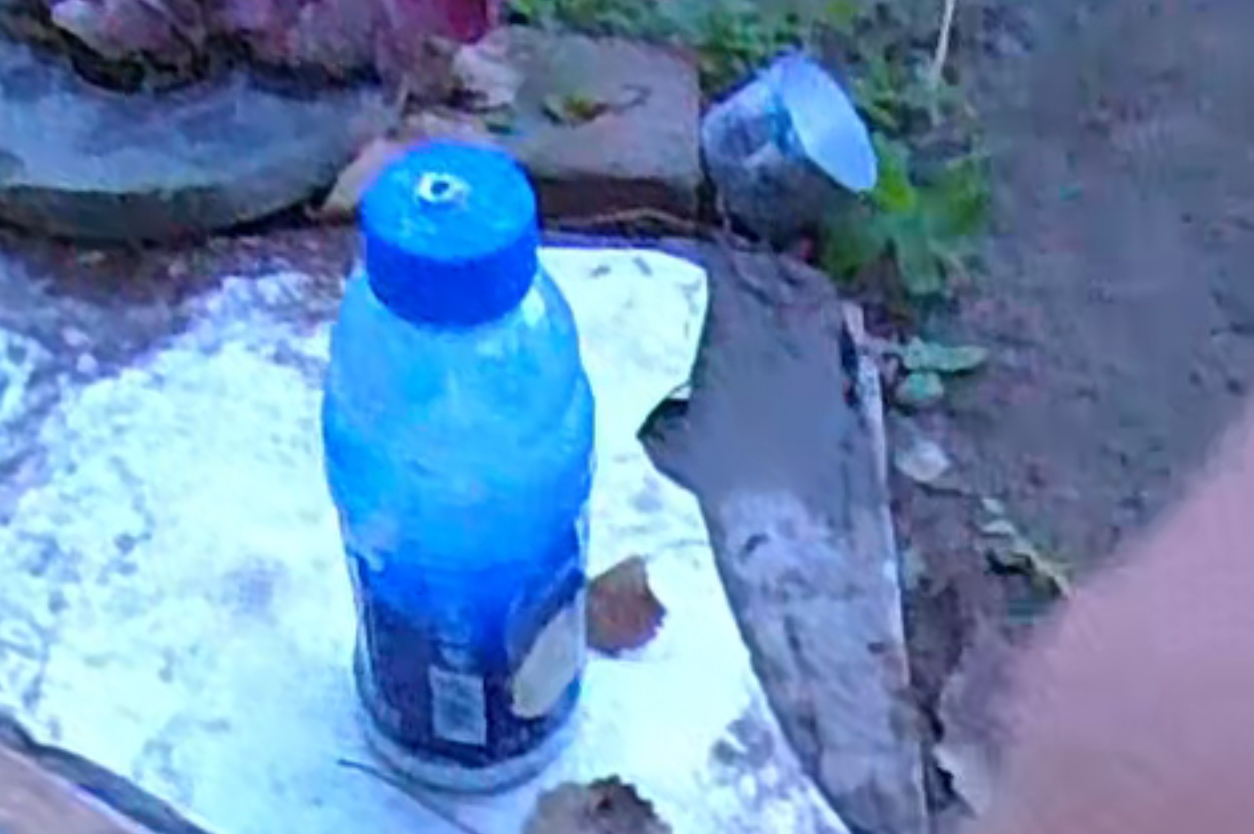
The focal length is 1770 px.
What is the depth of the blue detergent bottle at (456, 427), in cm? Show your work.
Endpoints: (460, 142), (460, 793)
Physical size ≈ 17.4 cm
Apparent size = 793 - 142 = 651 px
Depth = focal length · physical size / apparent size = 1770 · 17.4 / 651 = 47.3 cm
